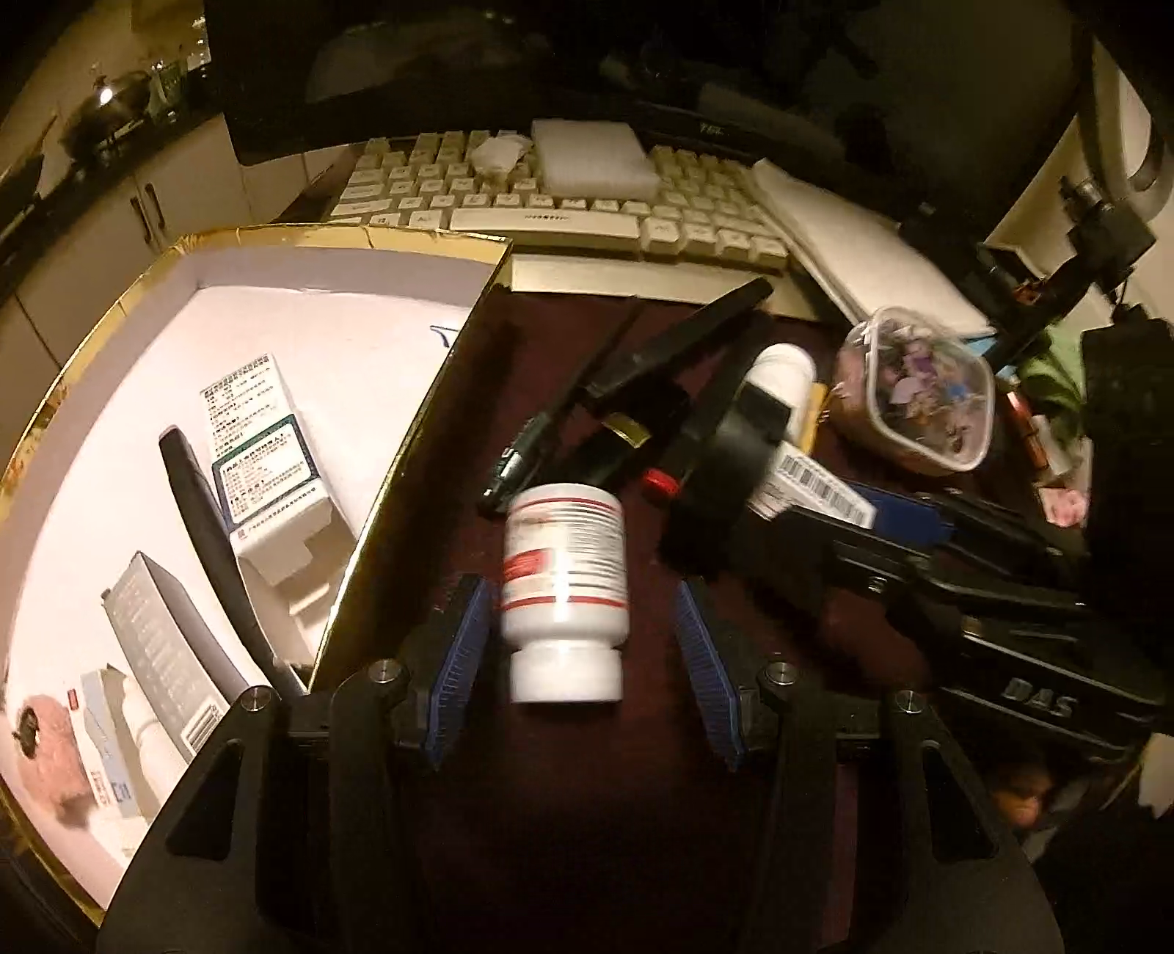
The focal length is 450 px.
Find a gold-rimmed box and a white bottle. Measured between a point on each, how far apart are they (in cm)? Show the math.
Gold-rimmed box: pixel (243, 243), depth ~ 17.4 cm
White bottle: pixel (563, 579), depth ~ 11.5 cm
Offset in the image plane ~ 24.5 cm
Depth offset = 17.4 - 11.5 = 5.9 cm
Total distance = sqrt(offset in the image plane**2 + depth offset**2) = sqrt(24.5**2 + 5.9**2) = 25.2 cm
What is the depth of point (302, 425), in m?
0.158
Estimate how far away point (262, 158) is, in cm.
20.9
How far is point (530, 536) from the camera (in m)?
0.123
